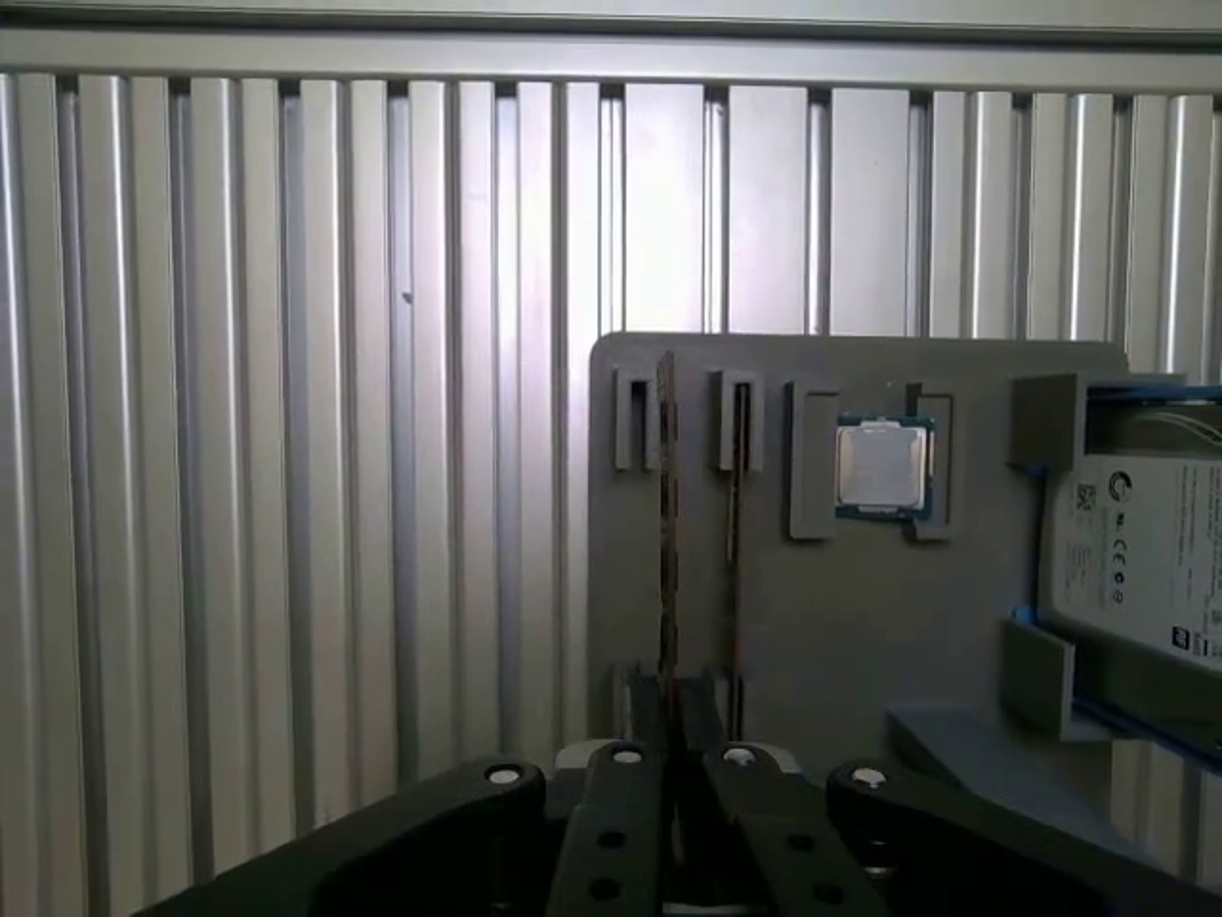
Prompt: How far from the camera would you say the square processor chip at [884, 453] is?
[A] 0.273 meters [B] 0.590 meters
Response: [A]

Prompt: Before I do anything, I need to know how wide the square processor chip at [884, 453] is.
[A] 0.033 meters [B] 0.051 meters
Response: [A]

